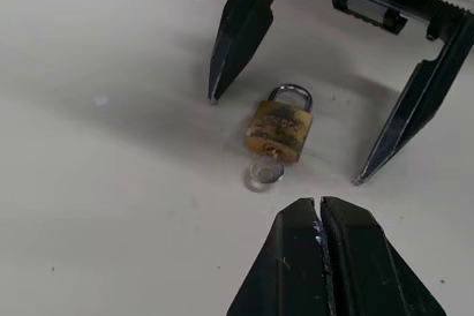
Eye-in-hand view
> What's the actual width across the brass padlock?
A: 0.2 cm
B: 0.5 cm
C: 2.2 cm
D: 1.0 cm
C
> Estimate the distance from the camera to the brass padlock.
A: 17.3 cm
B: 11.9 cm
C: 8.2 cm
A
